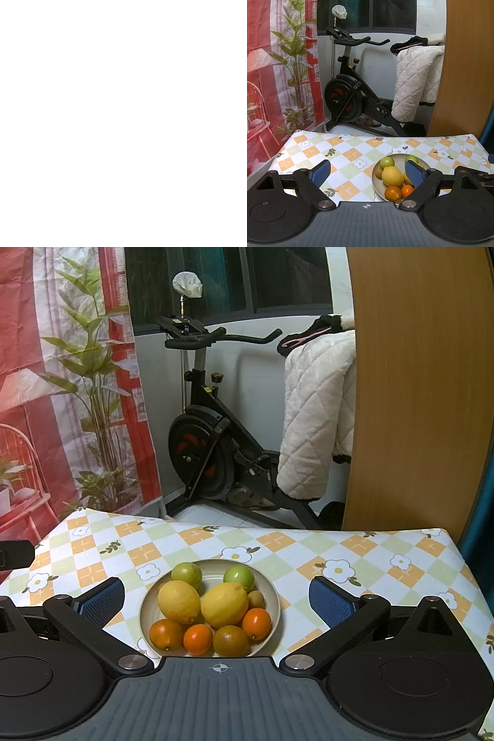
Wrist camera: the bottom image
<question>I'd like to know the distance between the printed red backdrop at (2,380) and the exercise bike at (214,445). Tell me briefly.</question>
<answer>Approximately 37.6in.</answer>
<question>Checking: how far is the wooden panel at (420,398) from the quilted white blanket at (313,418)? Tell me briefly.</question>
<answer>About 13.2in, straight-line.</answer>
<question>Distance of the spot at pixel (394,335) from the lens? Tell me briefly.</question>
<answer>Estimated at 17.3in.</answer>
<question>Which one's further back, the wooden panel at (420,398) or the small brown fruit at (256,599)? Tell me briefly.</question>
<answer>Probably the wooden panel.</answer>
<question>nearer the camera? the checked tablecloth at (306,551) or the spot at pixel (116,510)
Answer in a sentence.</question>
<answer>It looks like the checked tablecloth at (306,551) is nearer.</answer>
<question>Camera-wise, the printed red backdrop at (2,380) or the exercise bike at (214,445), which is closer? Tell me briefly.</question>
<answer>the printed red backdrop</answer>
